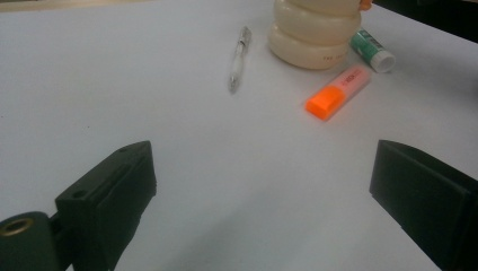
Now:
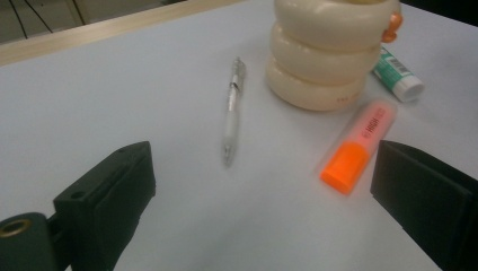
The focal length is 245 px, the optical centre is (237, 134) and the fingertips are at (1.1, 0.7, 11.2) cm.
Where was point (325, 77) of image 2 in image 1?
[315, 36]
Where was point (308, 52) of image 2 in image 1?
[304, 15]
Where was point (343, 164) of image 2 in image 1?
[323, 96]
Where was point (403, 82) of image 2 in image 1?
[378, 55]
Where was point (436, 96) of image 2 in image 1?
[405, 72]
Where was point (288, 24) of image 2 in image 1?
out of view
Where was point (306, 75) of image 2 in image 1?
[300, 34]
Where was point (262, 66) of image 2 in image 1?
[265, 33]
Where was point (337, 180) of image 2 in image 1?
[317, 105]
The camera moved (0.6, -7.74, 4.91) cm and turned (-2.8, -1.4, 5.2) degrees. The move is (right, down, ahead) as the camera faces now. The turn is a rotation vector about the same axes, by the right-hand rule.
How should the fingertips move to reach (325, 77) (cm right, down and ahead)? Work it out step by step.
In image 1: (315, 36)
Lens distortion: small
With the camera's turn undone = (315, 36) rotated by (2.8, 1.4, -5.2) degrees = (313, 14)
Shift in y = 14 - 77 = -63 px
Pixels from centre = 14 - 134 = -120 px
Depth = (focal length × move down - pixels from centre × move ahead) / shift = (245 × (-7.74) - (-120) × 4.91) / (-63) = (-1896.3 - (-589.2)) / (-63) = -1307.1 / (-63) = 20.7 cm
Right of the camera = (x - centre x) × depth / focal length = (325 - 237) × 20.7 / 245 = 7.4 cm
Down from the camera = (y - centre y) × depth / focal length = (77 - 134) × 20.7 / 245 = -4.8 cm
Offset = (right, down, depth) - fingertips = (7.4, -4.8, 20.7) - (1.1, 0.7, 11.2) = (6.3, -5.5, 9.5) cm
Between the fingers? no
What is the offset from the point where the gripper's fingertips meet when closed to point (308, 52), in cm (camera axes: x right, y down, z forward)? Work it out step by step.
In image 1: (304, 15)
Lens distortion: small
With the camera's turn undone = (304, 15) rotated by (2.8, 1.4, -5.2) degrees = (300, -7)
Shift in y = -7 - 52 = -59 px
Pixels from centre = -7 - 134 = -141 px
Depth = (focal length × move down - pixels from centre × move ahead) / shift = (245 × (-7.74) - (-141) × 4.91) / (-59) = (-1896.3 - (-692.31)) / (-59) = -1203.99 / (-59) = 20.4 cm
Right of the camera = (x - centre x) × depth / focal length = (308 - 237) × 20.4 / 245 = 5.9 cm
Down from the camera = (y - centre y) × depth / focal length = (52 - 134) × 20.4 / 245 = -6.8 cm
Offset = (right, down, depth) - fingertips = (5.9, -6.8, 20.4) - (1.1, 0.7, 11.2) = (4.8, -7.5, 9.2) cm
Between the fingers? no
